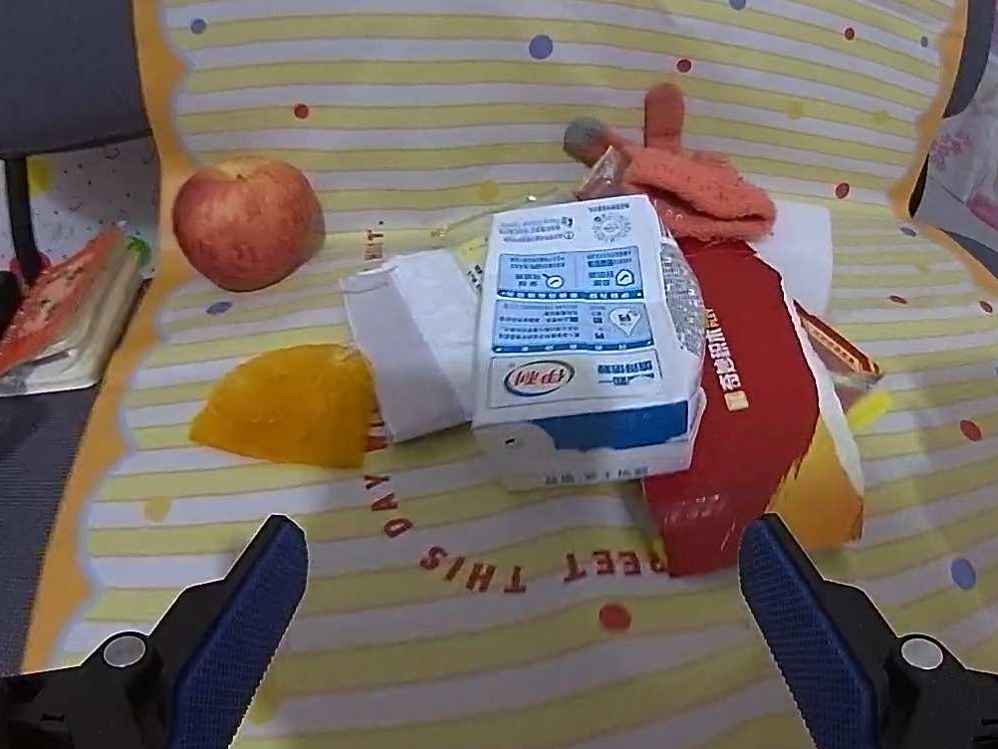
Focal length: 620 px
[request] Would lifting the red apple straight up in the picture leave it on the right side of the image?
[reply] no
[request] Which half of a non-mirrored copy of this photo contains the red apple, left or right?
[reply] left
